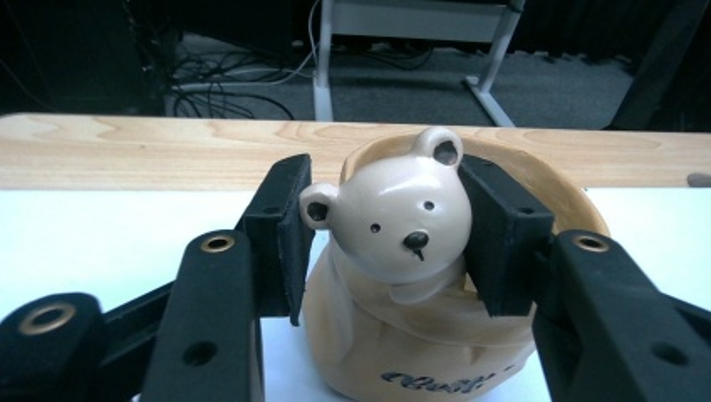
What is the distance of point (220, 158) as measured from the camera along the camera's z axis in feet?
0.821

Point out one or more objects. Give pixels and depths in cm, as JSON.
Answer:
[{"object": "bear pot", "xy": [403, 252], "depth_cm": 7.8}]

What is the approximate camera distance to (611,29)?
6.549 feet

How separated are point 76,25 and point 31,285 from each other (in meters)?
1.134

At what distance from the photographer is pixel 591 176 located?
0.936 ft

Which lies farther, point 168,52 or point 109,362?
point 168,52

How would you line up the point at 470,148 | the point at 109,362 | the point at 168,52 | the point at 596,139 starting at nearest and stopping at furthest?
the point at 109,362 < the point at 470,148 < the point at 596,139 < the point at 168,52

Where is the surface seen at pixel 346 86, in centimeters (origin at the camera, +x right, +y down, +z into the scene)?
(-4.0, -52.3, 164.9)

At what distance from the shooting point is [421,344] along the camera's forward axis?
9.0 centimetres

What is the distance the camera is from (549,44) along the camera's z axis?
203.4 cm

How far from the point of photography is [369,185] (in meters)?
0.079

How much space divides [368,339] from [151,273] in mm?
118

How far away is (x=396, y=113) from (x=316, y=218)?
4.923 ft

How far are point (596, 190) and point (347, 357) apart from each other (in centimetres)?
22.5

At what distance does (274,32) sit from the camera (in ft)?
5.004

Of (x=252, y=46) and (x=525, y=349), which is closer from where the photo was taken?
(x=525, y=349)

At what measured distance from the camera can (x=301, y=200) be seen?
0.281 feet

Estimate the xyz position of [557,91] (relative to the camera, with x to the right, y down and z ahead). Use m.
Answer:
(1.023, -0.559, 1.827)
